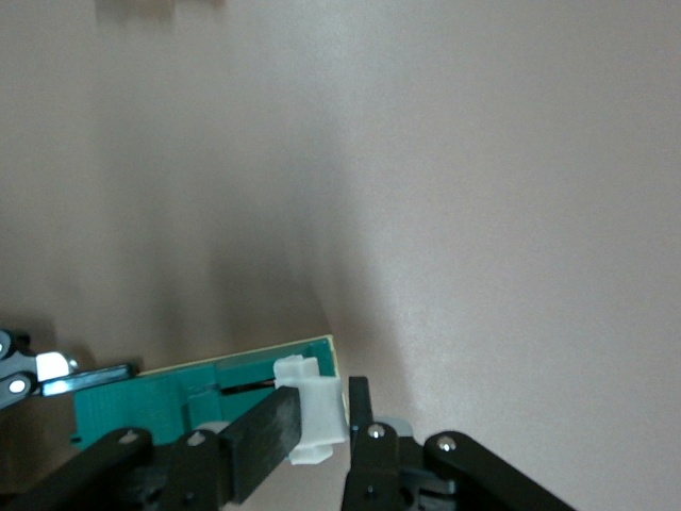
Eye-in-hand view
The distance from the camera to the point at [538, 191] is 9 inches.
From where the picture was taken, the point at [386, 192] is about 9 inches away.
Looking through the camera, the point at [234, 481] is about 4 inches away.
